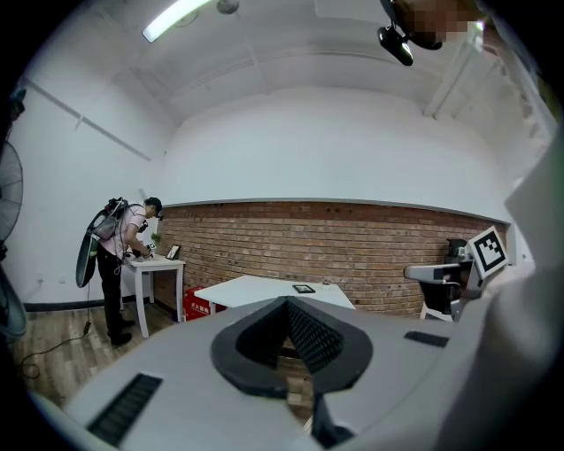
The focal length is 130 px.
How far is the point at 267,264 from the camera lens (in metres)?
1.134

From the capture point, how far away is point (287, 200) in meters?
1.112

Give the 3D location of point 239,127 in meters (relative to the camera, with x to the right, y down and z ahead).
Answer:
(-0.506, -1.169, 1.345)

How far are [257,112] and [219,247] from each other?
1.650m

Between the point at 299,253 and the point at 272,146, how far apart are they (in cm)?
103.5

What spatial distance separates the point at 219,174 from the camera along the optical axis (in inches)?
49.98

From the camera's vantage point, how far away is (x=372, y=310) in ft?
2.847

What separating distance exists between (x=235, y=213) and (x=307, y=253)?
0.793m

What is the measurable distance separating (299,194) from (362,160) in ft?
2.071

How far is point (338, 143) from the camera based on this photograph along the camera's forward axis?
1.048 metres

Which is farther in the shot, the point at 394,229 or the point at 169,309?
the point at 169,309

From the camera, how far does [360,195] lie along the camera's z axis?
941 mm

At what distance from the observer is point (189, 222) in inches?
56.19

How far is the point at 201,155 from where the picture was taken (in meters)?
1.399

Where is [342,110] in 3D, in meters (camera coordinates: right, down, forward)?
(0.642, -1.248, 1.106)

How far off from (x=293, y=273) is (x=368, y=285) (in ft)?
2.097

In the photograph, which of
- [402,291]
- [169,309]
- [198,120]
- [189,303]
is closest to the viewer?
[402,291]

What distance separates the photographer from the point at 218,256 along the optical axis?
4.124ft

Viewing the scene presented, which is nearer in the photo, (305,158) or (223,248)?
(305,158)

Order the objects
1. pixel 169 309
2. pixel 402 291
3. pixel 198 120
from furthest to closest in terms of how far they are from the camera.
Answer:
1. pixel 198 120
2. pixel 169 309
3. pixel 402 291

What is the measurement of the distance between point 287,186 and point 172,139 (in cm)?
236.3

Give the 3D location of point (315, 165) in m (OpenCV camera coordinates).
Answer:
(0.283, -0.512, 1.058)

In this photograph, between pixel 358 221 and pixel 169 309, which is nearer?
pixel 358 221
